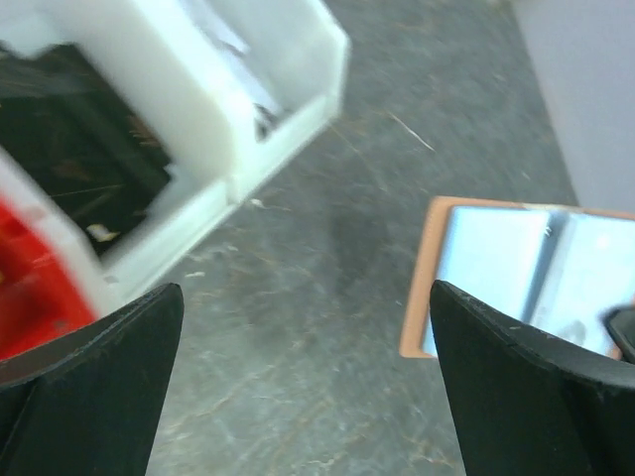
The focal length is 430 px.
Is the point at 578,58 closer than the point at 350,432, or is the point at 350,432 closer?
the point at 350,432

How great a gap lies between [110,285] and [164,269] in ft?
0.119

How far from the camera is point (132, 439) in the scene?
0.344 feet

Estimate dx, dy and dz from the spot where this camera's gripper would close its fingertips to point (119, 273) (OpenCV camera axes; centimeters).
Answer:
(-9.5, -0.1, 6.3)

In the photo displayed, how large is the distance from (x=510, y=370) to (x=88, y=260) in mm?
169

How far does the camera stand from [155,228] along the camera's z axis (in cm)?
23.0

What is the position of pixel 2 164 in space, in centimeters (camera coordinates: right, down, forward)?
(-12.3, -2.9, 16.4)

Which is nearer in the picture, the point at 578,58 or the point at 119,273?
the point at 119,273

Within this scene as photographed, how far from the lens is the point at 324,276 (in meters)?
0.347

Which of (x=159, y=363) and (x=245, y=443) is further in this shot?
(x=245, y=443)

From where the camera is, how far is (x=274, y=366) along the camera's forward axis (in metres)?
0.301

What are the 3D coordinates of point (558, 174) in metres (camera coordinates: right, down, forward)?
(0.371, -0.099, 0.664)

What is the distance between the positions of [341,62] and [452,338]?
252mm

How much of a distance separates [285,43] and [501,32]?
19.25 inches

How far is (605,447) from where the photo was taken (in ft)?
0.203

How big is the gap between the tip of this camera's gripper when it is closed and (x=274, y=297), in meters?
0.169

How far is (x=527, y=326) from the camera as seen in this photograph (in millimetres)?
102

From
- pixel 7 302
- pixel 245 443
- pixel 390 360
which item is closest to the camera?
pixel 7 302

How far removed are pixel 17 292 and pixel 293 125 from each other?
7.65 inches

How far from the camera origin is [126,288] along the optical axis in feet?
0.710

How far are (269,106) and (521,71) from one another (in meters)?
0.513

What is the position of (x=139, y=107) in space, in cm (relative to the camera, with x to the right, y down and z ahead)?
(-11.4, -8.4, 27.2)

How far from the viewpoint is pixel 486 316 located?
108mm

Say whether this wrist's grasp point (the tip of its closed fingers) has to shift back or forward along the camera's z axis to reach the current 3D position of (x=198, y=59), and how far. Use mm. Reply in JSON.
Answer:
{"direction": "forward", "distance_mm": 80}

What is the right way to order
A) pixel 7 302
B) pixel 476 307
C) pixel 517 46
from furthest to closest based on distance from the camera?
pixel 517 46, pixel 7 302, pixel 476 307

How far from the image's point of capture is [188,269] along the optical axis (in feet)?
0.921

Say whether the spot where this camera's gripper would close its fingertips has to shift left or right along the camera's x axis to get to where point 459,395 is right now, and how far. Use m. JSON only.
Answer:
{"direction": "right", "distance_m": 0.044}
